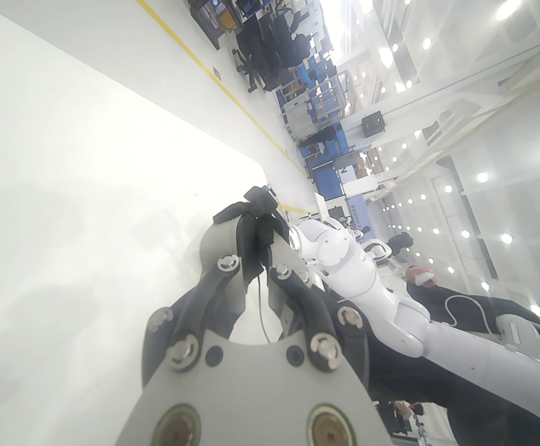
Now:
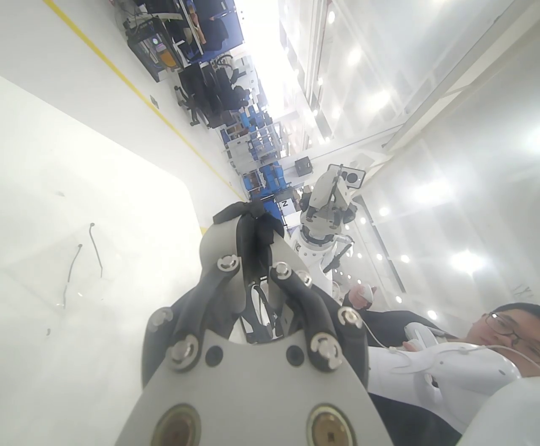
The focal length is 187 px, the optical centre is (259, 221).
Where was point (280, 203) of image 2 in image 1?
[339, 170]
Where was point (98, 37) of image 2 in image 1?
[168, 14]
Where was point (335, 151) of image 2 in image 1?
[420, 100]
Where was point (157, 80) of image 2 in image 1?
[218, 47]
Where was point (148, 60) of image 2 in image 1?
[209, 26]
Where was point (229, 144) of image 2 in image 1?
[285, 107]
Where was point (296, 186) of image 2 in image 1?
[360, 149]
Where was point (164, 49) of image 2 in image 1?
[224, 9]
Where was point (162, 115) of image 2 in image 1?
[223, 86]
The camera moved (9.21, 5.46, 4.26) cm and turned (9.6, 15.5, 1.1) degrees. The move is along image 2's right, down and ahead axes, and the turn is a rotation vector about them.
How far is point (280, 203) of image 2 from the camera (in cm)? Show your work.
In image 1: (339, 170)
Lens distortion: small
With the camera's turn undone = (339, 170) rotated by (-9.6, -15.5, -1.1) degrees = (282, 204)
Shift in x = 282 - 280 = 2 px, too small to triangulate
Depth: about 762.0 cm
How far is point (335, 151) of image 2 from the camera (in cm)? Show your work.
In image 1: (420, 100)
Lens distortion: small
With the camera's turn undone = (420, 100) rotated by (-9.6, -15.5, -1.1) degrees = (337, 153)
Shift in x = 337 - 335 = 2 px, too small to triangulate
Depth: about 738.3 cm
